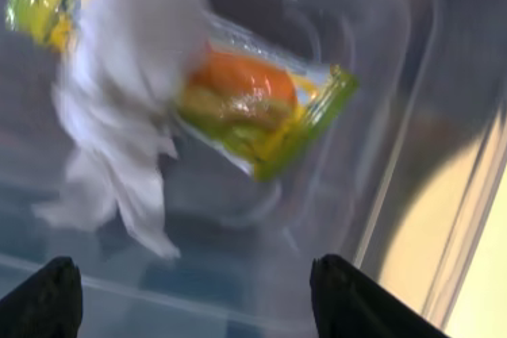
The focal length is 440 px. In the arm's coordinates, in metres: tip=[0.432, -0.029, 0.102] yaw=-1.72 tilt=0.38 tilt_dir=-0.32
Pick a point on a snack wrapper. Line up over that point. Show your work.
Snack wrapper: at (260, 102)
Spot straight below the gripper: (175, 180)
Gap right in the image: about 0.030 m
Gap up in the image: about 0.036 m
Image right, in the arm's axes = (cos(yaw), sin(yaw)) = (cos(-1.72), sin(-1.72)) = (-0.149, -0.989)
Image up, in the arm's axes = (-sin(yaw), cos(yaw)) = (0.989, -0.149)
Move = gap right * image right + gap up * image up = 0.030 * (-0.149, -0.989) + 0.036 * (0.989, -0.149) = (0.031, -0.035) m
Target = tip + move = (0.432, -0.029) + (0.031, -0.035) = (0.463, -0.064) m
Length of the move = sqrt(0.031^2 + (-0.035)^2) = 0.047 m
Lined up before the move (within 0.02 m)? 0.047 >= 0.02, so no
